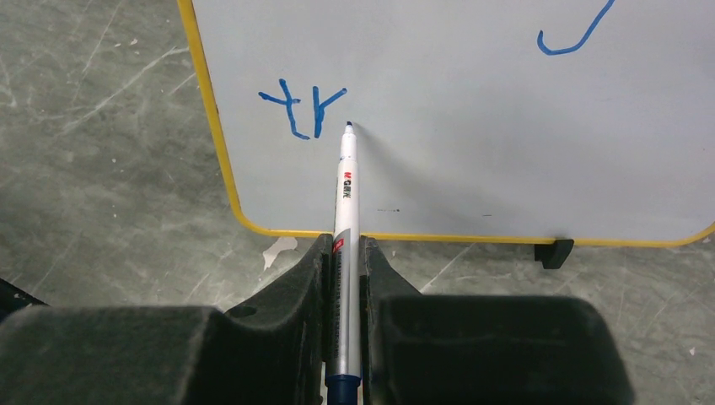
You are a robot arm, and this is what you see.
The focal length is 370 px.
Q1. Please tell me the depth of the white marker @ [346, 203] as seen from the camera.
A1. 5.8 in

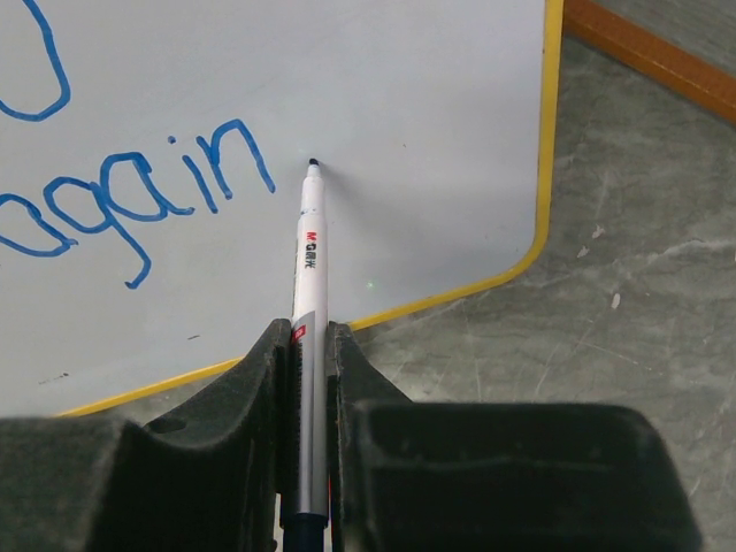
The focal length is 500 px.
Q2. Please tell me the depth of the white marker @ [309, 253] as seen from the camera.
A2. 6.0 in

